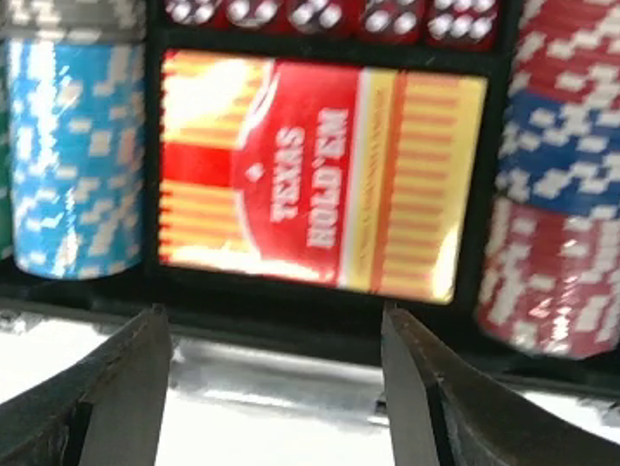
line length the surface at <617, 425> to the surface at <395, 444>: 119 millimeters
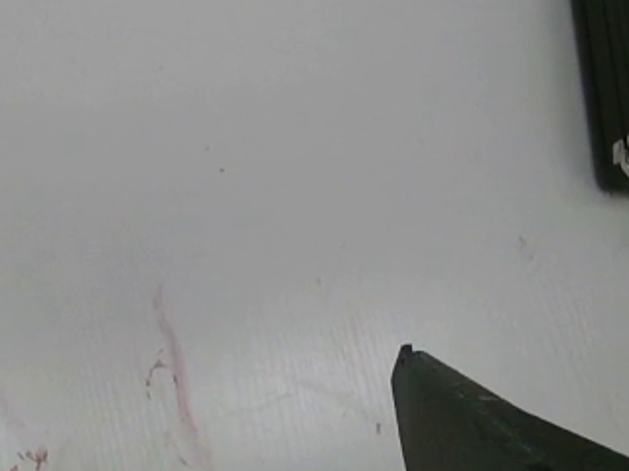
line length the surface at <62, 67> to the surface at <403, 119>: 216 millimeters
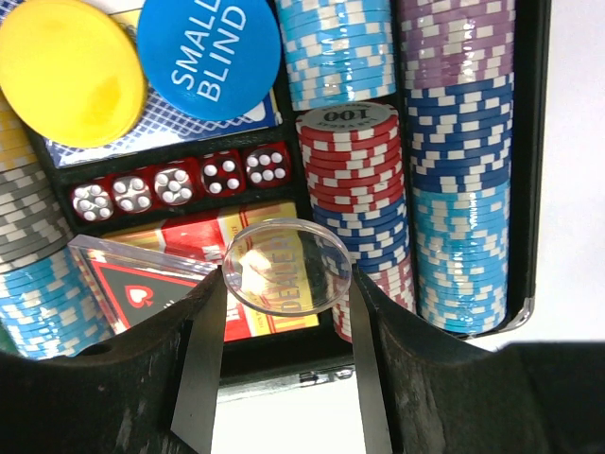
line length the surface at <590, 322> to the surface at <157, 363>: 261 millimeters
